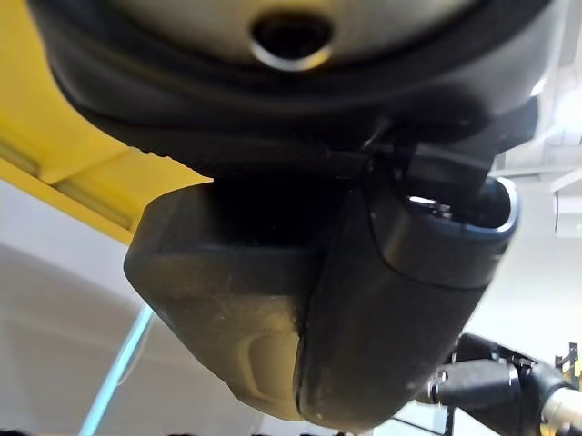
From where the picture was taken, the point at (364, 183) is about 61 millimetres away.
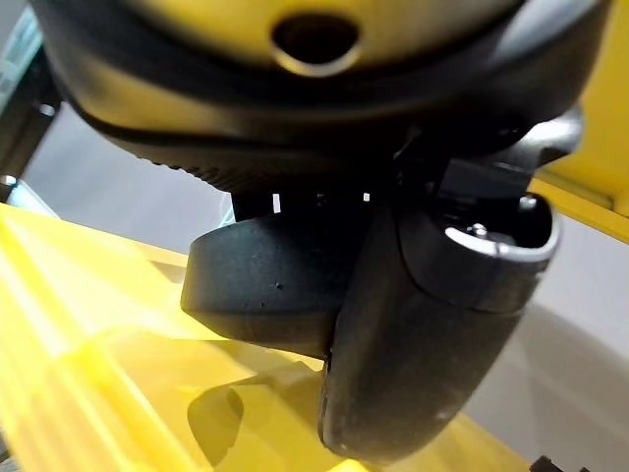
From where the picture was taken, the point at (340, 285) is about 72 millimetres away.
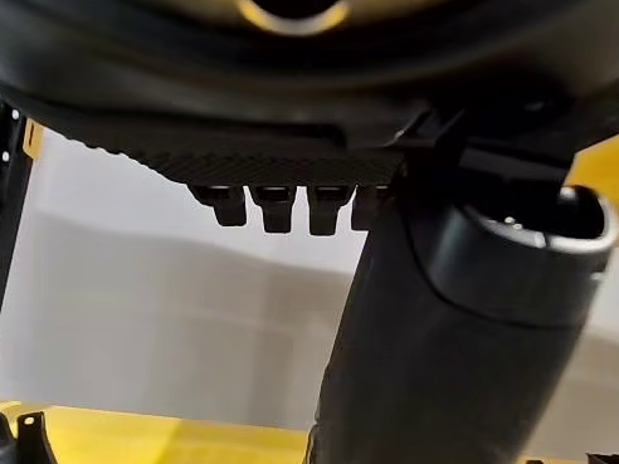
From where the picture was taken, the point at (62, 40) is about 50 millimetres away.
